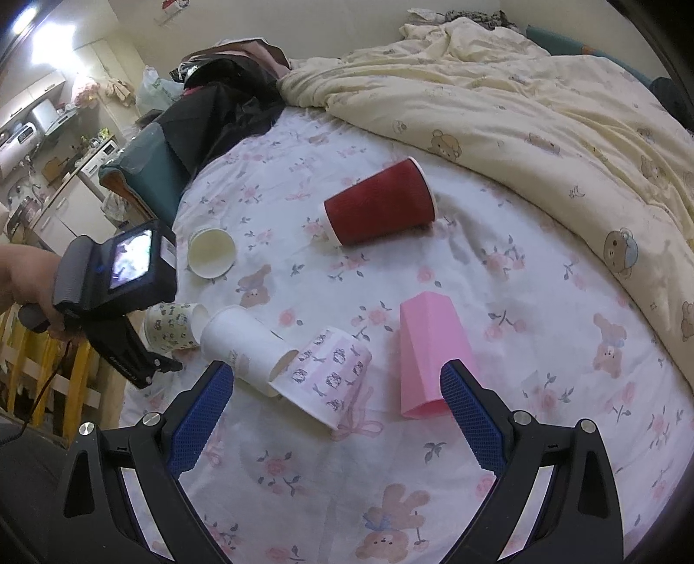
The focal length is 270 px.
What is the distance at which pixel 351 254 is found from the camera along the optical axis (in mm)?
328

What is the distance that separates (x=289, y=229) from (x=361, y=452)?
306mm

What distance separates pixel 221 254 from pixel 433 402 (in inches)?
13.02

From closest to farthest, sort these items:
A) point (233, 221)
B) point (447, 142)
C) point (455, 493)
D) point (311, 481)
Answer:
point (455, 493) → point (311, 481) → point (447, 142) → point (233, 221)

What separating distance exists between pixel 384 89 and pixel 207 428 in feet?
1.901

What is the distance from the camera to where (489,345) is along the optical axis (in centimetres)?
22.0

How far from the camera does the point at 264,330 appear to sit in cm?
24.6

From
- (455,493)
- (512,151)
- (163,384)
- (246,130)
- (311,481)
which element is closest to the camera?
(455,493)

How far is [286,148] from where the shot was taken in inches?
20.74

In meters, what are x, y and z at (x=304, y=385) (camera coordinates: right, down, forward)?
(-0.024, 0.073, 0.191)

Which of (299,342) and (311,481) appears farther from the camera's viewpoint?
(299,342)

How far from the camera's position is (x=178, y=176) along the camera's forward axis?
518mm

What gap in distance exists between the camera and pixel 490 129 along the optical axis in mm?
282

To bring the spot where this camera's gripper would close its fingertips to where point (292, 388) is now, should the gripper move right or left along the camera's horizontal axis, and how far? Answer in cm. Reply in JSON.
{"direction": "left", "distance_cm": 3.4}

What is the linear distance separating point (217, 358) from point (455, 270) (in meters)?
0.265

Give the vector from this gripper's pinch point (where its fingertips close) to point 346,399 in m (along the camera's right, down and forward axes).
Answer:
(0.007, 0.052, 0.071)

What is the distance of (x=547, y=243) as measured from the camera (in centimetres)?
23.8

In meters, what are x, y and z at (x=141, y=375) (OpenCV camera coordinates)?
(-0.177, 0.079, 0.186)

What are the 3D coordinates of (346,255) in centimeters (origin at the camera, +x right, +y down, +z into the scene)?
(1.3, -4.0, 32.9)

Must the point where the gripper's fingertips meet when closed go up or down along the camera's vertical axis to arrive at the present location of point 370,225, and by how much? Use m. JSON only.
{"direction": "up", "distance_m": 0.109}

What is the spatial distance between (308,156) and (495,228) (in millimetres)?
373

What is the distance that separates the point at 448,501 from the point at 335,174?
472 mm

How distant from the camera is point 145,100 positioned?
2.233 feet

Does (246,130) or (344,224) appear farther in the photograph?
(246,130)

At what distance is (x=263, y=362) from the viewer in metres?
0.218

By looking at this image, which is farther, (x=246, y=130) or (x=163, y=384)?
(x=246, y=130)

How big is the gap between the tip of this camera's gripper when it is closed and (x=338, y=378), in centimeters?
7.7
